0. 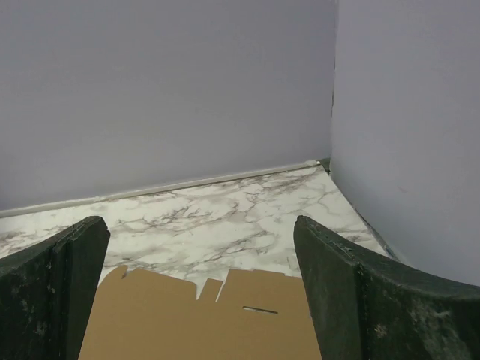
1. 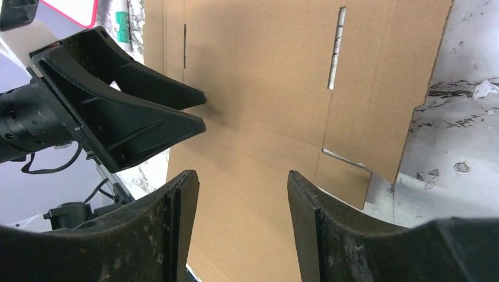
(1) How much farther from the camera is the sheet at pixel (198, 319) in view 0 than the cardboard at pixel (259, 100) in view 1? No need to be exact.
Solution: 236 millimeters
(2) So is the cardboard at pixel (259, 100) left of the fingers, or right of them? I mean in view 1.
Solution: Right
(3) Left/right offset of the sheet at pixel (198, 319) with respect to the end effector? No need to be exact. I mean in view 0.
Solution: Left 12 millimeters
